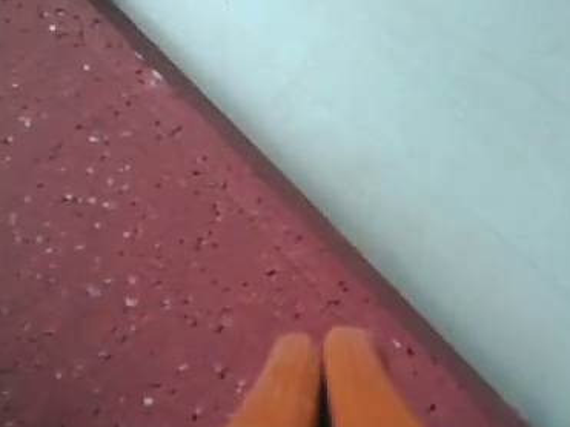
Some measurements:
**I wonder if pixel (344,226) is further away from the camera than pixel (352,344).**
Yep.

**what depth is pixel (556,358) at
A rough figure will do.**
20cm.

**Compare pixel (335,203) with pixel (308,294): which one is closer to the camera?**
Pixel (308,294).

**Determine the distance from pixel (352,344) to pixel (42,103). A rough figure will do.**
12cm.

